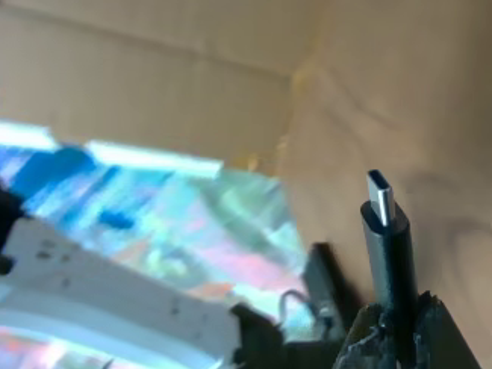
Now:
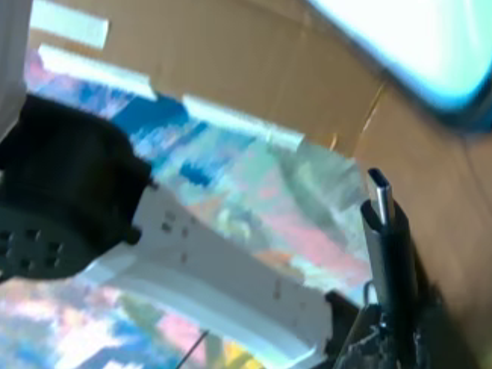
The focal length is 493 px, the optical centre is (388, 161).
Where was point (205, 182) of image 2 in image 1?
[127, 225]
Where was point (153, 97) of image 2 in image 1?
[54, 148]
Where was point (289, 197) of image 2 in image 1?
[219, 226]
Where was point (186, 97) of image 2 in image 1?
[92, 143]
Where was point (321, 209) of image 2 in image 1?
[254, 232]
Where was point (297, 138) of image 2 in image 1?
[215, 166]
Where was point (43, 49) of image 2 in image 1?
out of view
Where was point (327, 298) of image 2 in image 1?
[233, 311]
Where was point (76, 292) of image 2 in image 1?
[7, 365]
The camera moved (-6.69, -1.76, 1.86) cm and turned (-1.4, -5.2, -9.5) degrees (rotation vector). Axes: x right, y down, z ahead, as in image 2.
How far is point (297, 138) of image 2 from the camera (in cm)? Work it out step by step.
In image 1: (215, 166)
Lens distortion: small
Without the rotation = (215, 166) rotated by (1.4, 5.2, 9.5) degrees = (266, 130)
Disparity in x = 266 - 297 = -31 px
Pixels from centre = 266 - 388 = -122 px
Depth = (focal length · move right - pixels from centre · move ahead) / disparity = (493 · (-6.69) - (-122) · 1.86) / (-31) = (-3298.17 - (-226.92)) / (-31) = -3071.25 / (-31) = 99.1 cm
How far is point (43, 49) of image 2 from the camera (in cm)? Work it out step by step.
In image 1: out of view, so can't triangulate
Depth by eye ≈ 80.9 cm
